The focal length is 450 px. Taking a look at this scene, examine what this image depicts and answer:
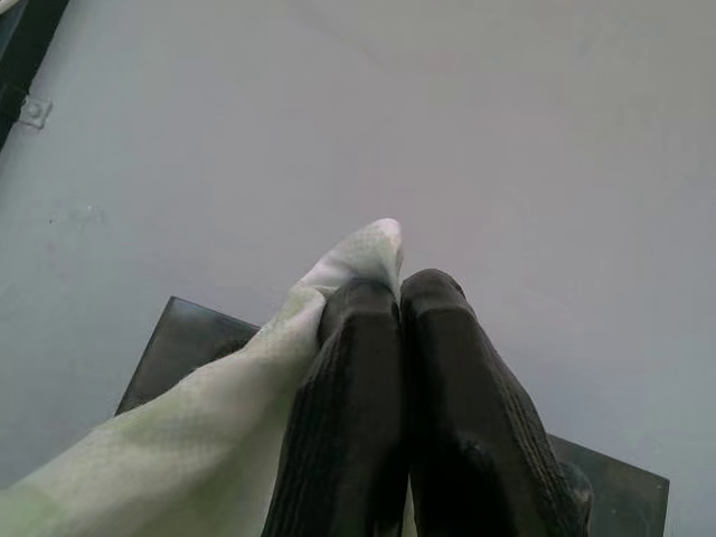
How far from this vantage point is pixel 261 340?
82 mm

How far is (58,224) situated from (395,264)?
0.643 meters

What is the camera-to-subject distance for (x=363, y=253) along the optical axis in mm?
94

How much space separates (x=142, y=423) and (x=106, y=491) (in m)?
0.010

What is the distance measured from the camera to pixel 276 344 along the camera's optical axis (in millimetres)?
81

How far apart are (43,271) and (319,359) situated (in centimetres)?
65.7

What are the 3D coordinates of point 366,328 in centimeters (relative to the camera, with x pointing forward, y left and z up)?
(6.7, -0.1, -1.0)

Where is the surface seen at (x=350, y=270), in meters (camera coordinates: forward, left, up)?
(0.094, 0.002, -0.002)

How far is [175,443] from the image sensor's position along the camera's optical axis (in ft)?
0.235

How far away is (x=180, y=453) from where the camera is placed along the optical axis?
0.072 m

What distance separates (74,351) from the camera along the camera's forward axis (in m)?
0.565

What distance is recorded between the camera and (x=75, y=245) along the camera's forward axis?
58.8 centimetres

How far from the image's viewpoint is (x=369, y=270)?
0.092 meters

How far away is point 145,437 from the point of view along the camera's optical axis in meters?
0.072

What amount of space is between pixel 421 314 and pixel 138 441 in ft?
0.163

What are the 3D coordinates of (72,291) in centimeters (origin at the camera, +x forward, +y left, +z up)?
(57.9, 36.7, -3.9)

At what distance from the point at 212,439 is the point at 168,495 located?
10 mm

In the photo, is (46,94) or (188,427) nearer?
(188,427)

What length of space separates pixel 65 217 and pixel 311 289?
627 mm
